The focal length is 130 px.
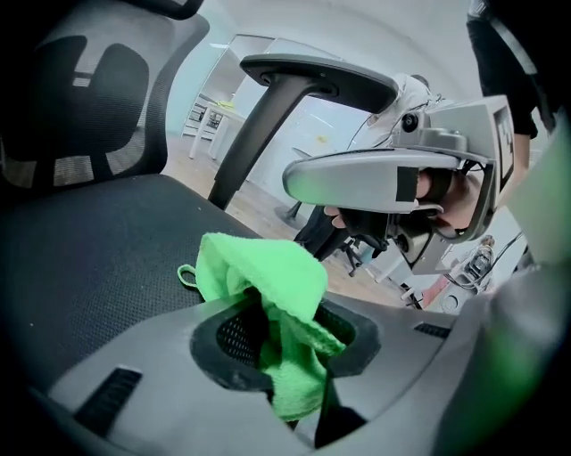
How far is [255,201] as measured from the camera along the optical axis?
4.970ft

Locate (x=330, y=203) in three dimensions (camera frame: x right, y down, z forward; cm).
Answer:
(2.8, -1.4, 7.8)

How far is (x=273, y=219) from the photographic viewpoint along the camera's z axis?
1397 millimetres

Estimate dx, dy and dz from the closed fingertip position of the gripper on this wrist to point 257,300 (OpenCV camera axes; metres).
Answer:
(-0.027, -0.002, -0.025)

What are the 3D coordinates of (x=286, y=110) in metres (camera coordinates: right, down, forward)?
(0.004, -0.171, 0.162)

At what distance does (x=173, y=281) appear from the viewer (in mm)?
89

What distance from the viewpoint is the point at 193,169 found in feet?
4.256

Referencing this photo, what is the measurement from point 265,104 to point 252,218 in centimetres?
107.5

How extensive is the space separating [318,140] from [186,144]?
86.93 inches

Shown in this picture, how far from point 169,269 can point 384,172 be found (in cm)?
17.1

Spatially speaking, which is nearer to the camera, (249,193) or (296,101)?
(296,101)

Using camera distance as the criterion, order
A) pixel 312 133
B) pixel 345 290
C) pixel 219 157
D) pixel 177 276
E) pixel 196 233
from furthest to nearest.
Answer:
pixel 219 157 > pixel 312 133 > pixel 345 290 > pixel 196 233 > pixel 177 276

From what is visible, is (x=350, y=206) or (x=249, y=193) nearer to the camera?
(x=350, y=206)

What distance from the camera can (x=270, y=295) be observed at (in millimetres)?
81

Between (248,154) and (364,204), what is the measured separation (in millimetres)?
193

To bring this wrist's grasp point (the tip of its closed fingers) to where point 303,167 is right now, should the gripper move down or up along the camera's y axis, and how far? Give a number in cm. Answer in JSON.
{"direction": "up", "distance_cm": 8.8}

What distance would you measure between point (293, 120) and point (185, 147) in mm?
1757

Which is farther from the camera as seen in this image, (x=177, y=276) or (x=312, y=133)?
(x=312, y=133)

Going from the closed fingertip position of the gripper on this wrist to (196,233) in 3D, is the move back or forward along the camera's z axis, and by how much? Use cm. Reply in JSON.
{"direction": "forward", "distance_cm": 3.3}

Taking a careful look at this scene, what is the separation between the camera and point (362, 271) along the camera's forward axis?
1.580 metres

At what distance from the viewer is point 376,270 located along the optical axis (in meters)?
1.777

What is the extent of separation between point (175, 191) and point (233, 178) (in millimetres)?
108

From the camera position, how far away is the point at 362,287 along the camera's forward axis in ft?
4.201

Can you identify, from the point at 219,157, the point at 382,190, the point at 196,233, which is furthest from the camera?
the point at 219,157

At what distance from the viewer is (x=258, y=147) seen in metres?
0.190

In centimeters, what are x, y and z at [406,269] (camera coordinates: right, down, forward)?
(214.1, 75.5, 182.5)

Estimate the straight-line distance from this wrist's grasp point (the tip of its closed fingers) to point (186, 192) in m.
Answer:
0.235
